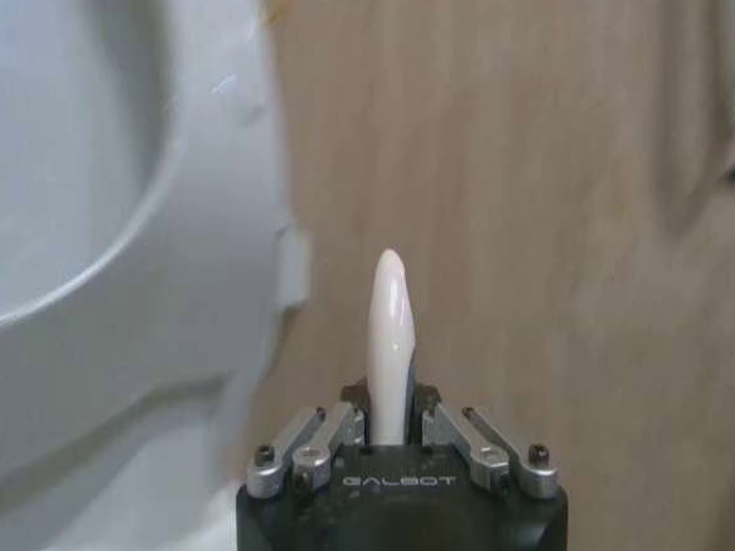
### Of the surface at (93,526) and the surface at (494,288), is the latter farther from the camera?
yep

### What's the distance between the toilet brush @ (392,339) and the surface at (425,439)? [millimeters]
36

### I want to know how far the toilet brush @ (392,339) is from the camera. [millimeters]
190

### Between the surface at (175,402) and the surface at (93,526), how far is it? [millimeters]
71

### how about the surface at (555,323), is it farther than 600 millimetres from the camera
nope

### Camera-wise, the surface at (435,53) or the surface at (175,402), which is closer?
surface at (175,402)

